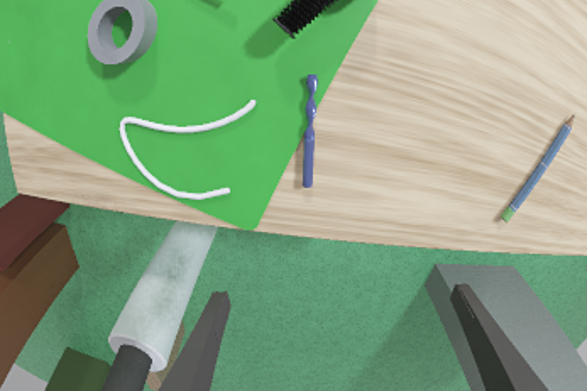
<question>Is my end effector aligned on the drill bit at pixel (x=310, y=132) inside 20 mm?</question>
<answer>No.</answer>
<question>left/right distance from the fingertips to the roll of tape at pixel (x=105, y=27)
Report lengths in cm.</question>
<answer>16.5 cm to the left.</answer>
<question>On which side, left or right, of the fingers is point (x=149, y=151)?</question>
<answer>Left.</answer>
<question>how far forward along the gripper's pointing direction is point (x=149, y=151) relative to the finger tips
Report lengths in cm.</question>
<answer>About 11.1 cm.</answer>
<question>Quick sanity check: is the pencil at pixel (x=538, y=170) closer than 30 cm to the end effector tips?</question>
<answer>Yes.</answer>
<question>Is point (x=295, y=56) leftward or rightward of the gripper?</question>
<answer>Left.</answer>
